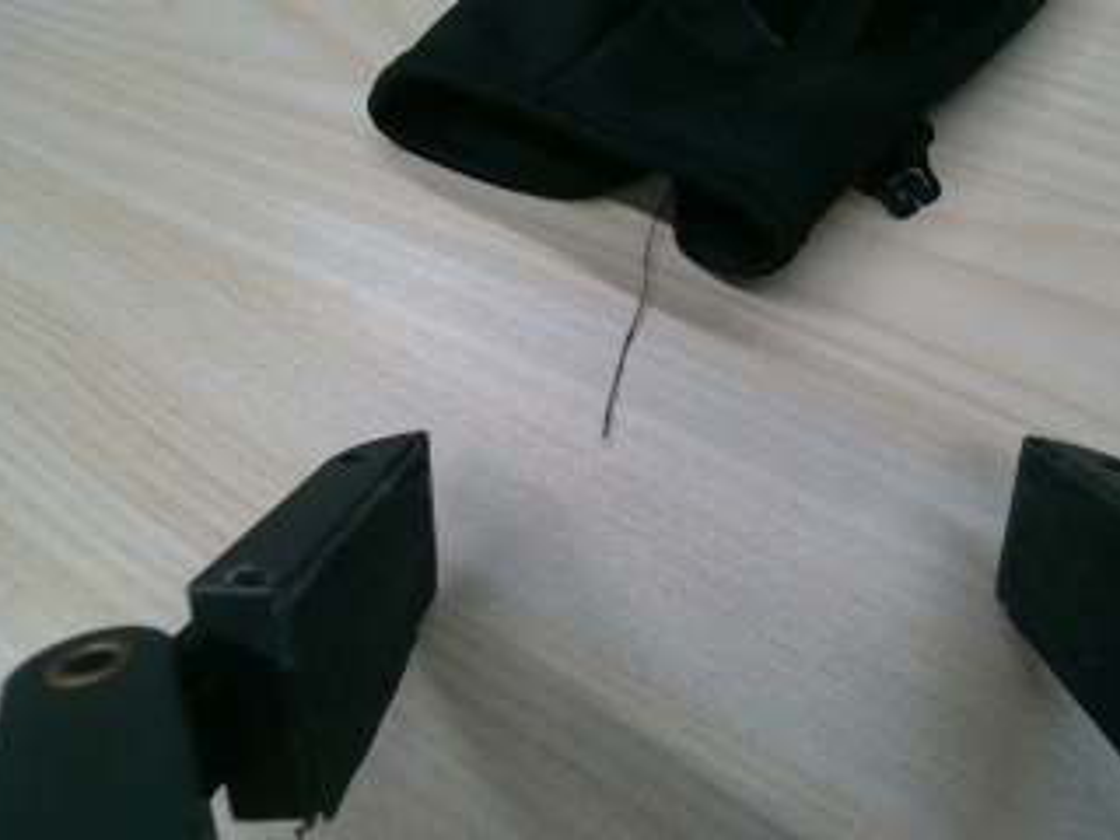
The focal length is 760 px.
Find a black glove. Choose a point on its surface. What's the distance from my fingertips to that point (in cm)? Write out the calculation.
Where the fingertips would meet: at (702, 463), depth ≈ 11.2 cm
Black glove: at (761, 96), depth ≈ 13.0 cm
Ahead = object depth - fingertip depth = 13.0 - 11.2 = 1.8 cm
Right of the fingertips ≈ 1.2 cm
Down from the fingertips ≈ -6.2 cm
Distance = √(ahead² + right² + down²) = √(1.8² + 1.2² + (-6.2)²) = 6.6 cm
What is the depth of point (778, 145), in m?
0.119
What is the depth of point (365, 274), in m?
0.134
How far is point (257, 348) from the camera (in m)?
0.127
